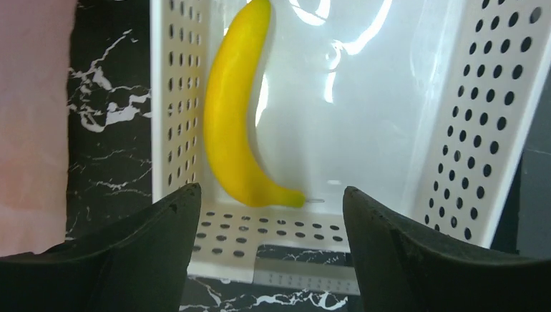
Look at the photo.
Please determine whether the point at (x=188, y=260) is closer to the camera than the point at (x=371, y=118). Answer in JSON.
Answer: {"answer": true}
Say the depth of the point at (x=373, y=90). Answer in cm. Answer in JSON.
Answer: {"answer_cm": 24.4}
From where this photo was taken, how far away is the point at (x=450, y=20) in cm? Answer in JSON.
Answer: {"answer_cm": 22.9}
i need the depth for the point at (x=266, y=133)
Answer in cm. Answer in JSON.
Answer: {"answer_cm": 25.5}
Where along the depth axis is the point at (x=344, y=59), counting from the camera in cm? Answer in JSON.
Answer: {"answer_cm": 23.9}
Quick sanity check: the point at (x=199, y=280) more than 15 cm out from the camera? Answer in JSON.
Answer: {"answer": true}
